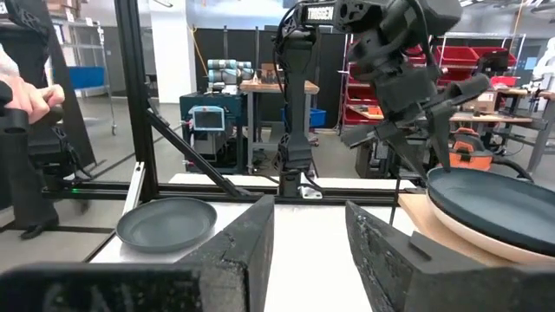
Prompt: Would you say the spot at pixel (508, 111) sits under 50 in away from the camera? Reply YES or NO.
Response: NO

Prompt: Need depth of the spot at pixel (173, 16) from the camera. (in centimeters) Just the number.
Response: 454.9

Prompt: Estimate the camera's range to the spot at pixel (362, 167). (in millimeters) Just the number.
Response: 3012

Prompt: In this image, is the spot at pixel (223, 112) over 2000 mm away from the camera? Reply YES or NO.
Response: YES

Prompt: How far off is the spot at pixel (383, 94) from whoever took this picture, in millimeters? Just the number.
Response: 350

